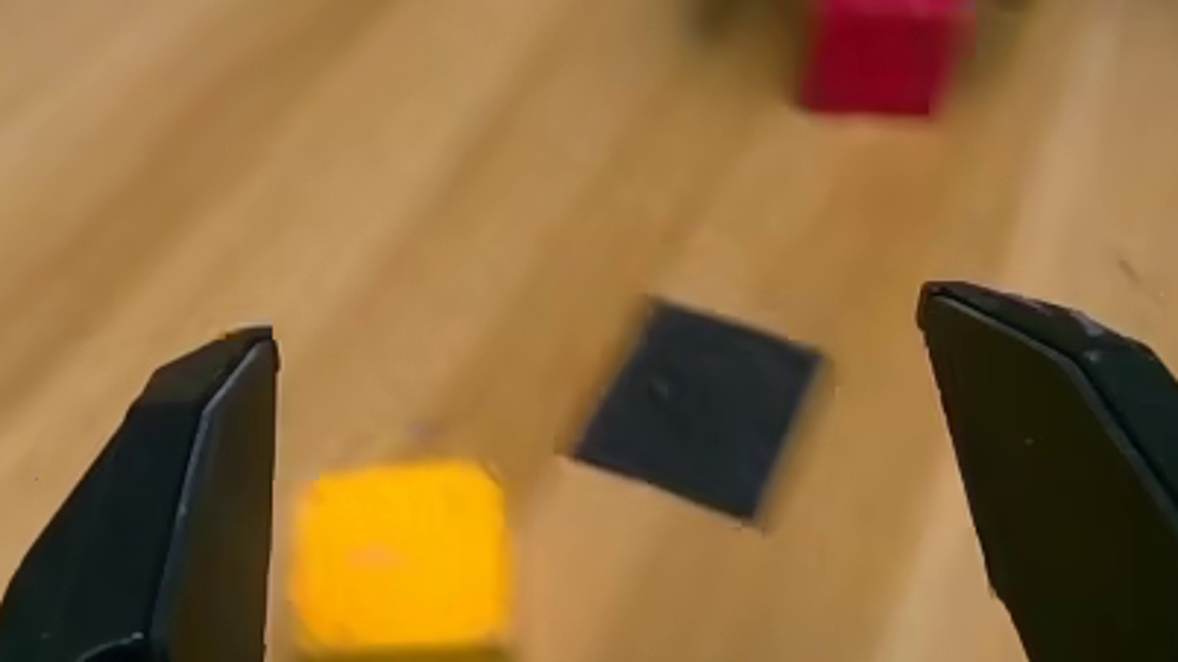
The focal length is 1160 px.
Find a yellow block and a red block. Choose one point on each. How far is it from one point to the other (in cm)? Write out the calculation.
Yellow block: at (405, 543), depth: about 22.1 cm
Red block: at (892, 27), depth: about 32.4 cm
Gap across the image: about 18.0 cm
Depth gap = 32.4 - 22.1 = 10.3 cm
Distance = sqrt(gap across the image^2 + depth gap^2) = sqrt(18.0^2 + 10.3^2) = 20.7 cm
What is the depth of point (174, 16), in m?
0.415
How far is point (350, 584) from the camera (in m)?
0.216
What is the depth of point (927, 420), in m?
0.272
